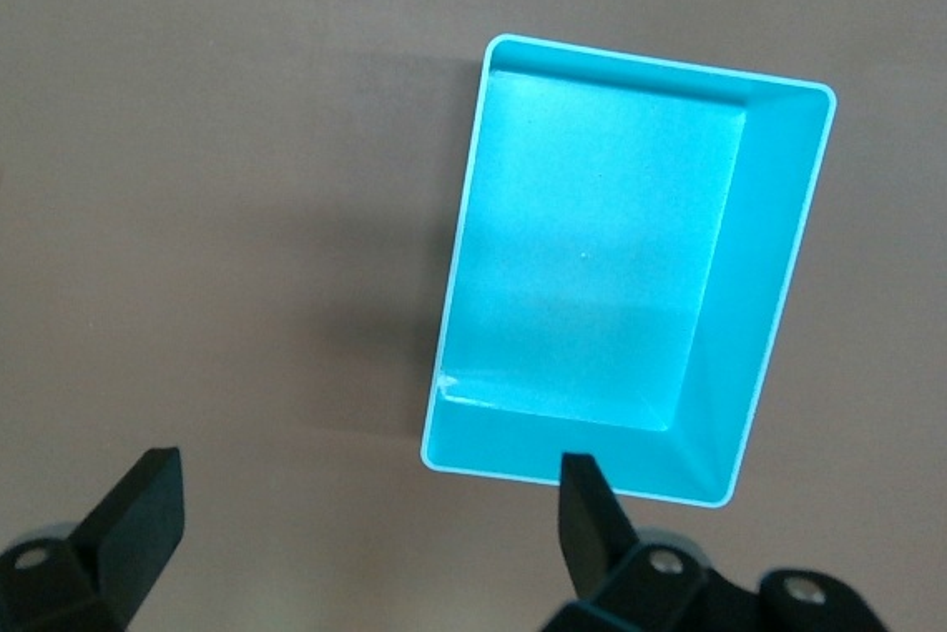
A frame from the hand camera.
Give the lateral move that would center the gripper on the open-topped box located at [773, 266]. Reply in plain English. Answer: 273 mm to the right, approximately.
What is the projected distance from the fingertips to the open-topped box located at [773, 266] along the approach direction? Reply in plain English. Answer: Around 304 mm forward.
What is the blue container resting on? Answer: It is resting on a plain brownish-grey surface.
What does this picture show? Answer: An empty bright blue rectangular container sits on a plain brownish-grey surface, with the black fingers of a gripper at the bottom edge.
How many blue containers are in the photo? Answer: There is one blue container.
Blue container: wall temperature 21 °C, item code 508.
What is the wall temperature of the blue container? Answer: 21 °C
